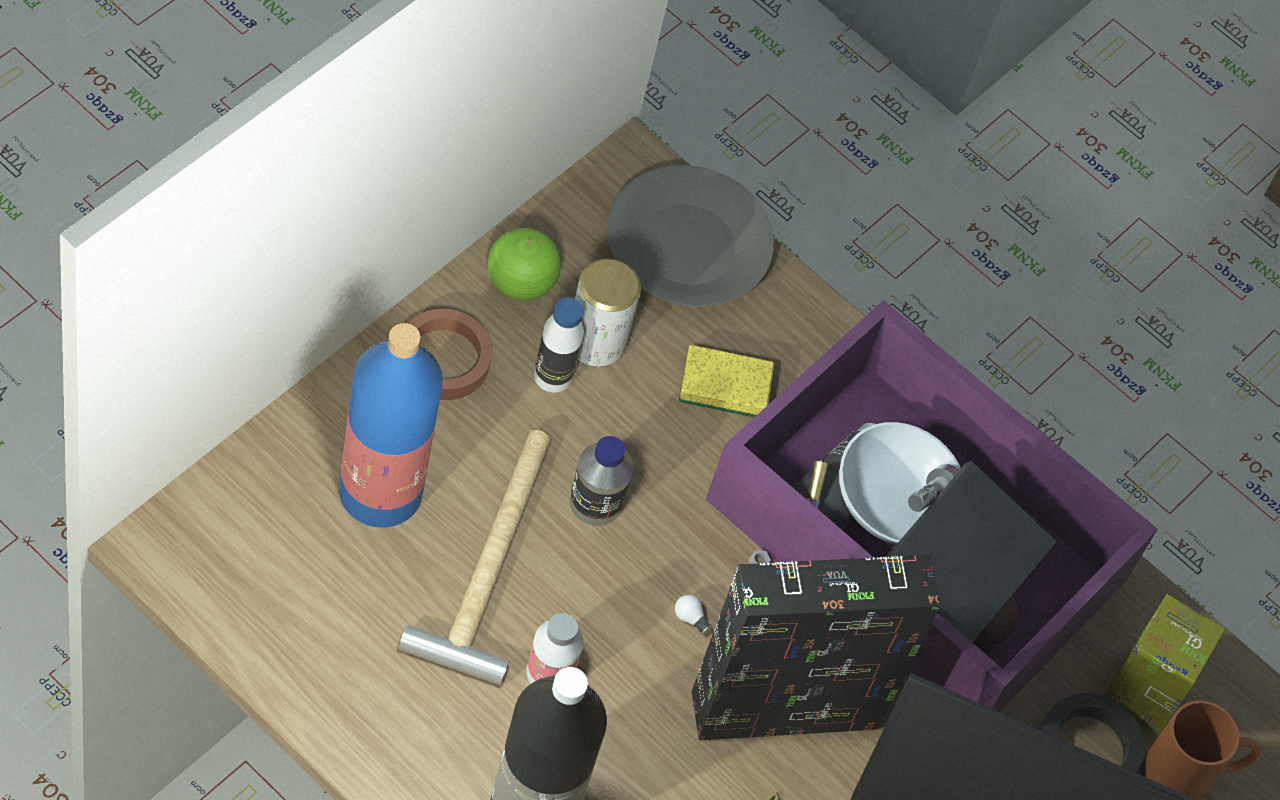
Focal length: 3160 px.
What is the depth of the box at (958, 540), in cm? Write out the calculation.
Real span ~ 12.6 cm
Opposite edges: (924, 511), (1016, 589)
Span in the image = sqrt((1016 - 924)**2 + (589 - 511)**2) = 121 px
Distance = focal length * real span / span in the image = 3160 * 12.6 / 121 = 329.1 cm
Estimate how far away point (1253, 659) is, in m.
3.357
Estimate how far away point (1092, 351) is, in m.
4.512
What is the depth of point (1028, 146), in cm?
468.0
